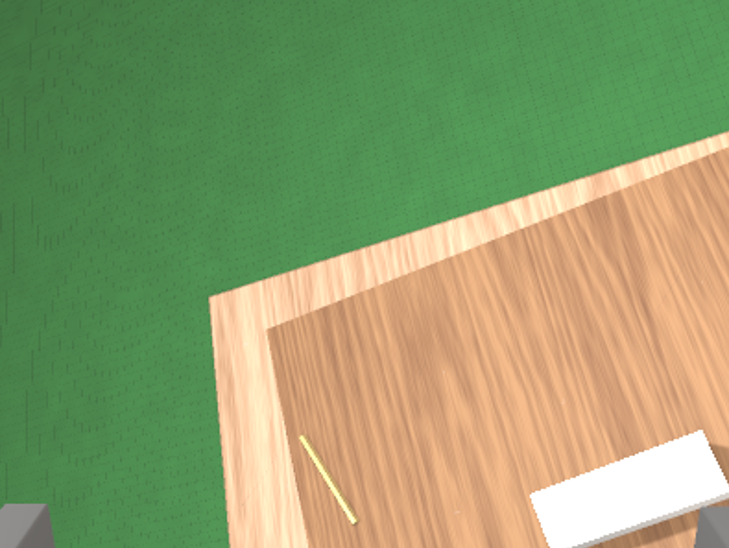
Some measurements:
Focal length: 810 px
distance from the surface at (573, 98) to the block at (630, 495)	1058 mm
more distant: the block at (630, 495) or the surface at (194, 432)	The surface at (194, 432)
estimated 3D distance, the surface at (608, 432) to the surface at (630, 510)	66 mm
